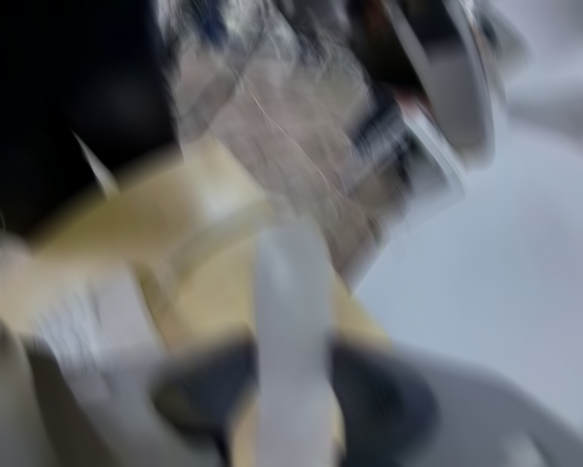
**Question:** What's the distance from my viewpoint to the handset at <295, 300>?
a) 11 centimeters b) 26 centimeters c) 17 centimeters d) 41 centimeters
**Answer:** a) 11 centimeters

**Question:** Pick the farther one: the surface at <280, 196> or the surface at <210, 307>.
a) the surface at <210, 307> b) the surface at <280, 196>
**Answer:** b) the surface at <280, 196>

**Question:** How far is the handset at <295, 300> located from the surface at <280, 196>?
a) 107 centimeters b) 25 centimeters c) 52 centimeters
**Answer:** a) 107 centimeters

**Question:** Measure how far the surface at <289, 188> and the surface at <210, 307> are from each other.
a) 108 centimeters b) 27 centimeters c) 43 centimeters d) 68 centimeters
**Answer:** a) 108 centimeters

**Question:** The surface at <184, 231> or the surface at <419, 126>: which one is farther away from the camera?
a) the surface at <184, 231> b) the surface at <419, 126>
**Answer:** b) the surface at <419, 126>

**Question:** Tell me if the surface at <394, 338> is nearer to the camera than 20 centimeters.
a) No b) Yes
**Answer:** a) No

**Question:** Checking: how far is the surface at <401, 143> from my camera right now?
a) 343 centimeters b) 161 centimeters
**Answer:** b) 161 centimeters

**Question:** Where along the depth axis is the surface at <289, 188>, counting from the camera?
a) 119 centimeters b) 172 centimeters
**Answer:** a) 119 centimeters

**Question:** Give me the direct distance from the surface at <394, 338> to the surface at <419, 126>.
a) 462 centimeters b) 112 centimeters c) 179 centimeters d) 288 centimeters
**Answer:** b) 112 centimeters

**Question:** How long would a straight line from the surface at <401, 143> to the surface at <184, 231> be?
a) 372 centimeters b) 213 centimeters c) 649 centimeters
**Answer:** b) 213 centimeters

